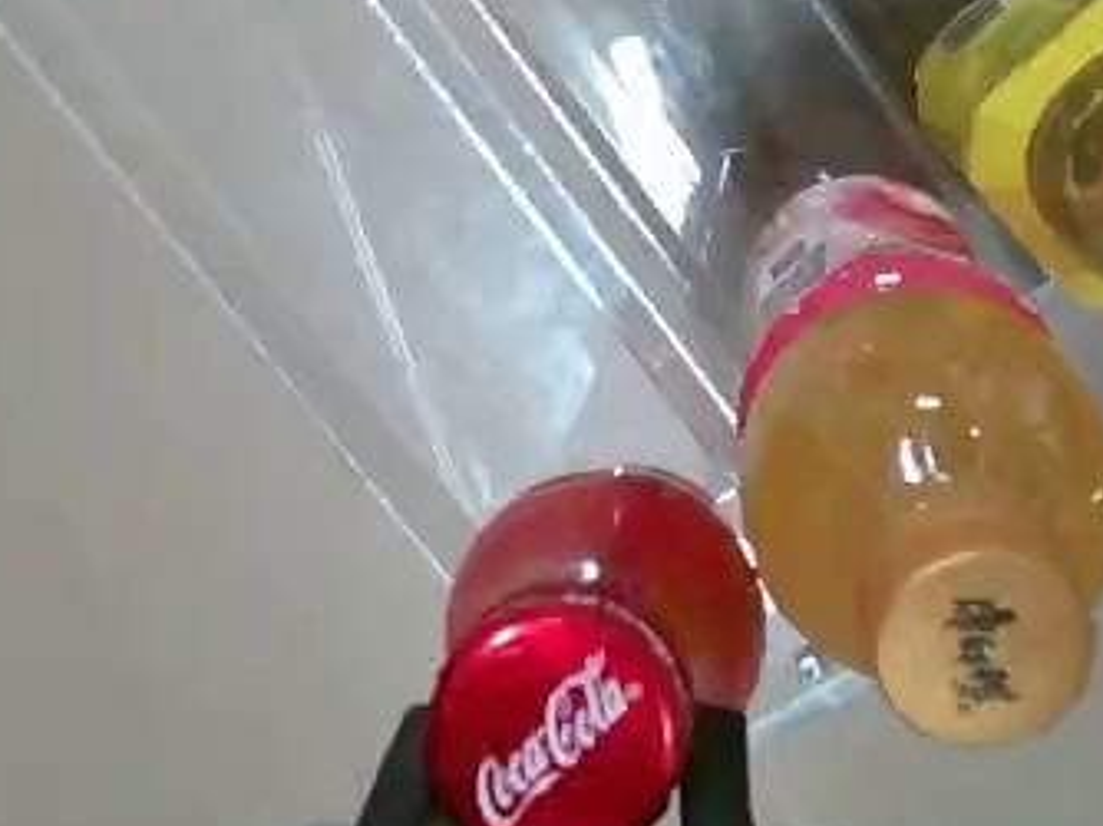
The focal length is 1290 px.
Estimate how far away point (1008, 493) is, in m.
0.176
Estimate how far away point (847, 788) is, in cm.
51.6
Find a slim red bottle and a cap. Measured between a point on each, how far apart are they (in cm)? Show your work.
Slim red bottle: pixel (609, 606), depth ≈ 13.6 cm
Cap: pixel (563, 702), depth ≈ 13.3 cm
Difference in the image plane ≈ 1.1 cm
Depth difference = 13.6 - 13.3 = 0.3 cm
Total distance = √(difference in the image plane² + depth difference²) = √(1.1² + 0.3²) = 1.1 cm
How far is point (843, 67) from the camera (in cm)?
43.2
